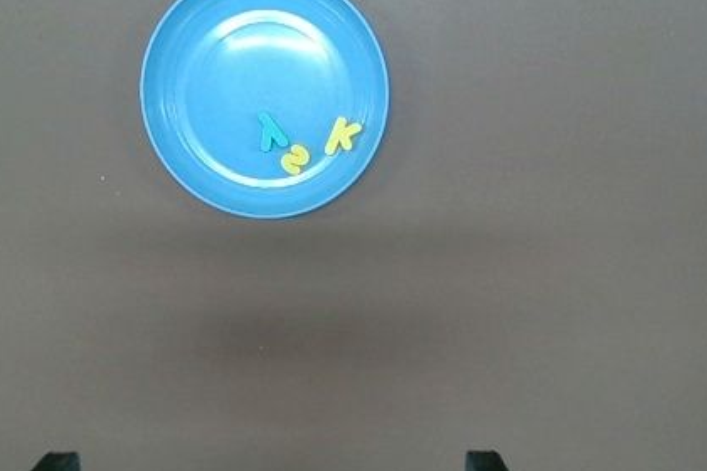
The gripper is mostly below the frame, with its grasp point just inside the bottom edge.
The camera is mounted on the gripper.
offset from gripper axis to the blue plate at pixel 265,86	left by 3.3 centimetres, up by 13.8 centimetres
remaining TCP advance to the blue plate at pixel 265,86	38.6 centimetres
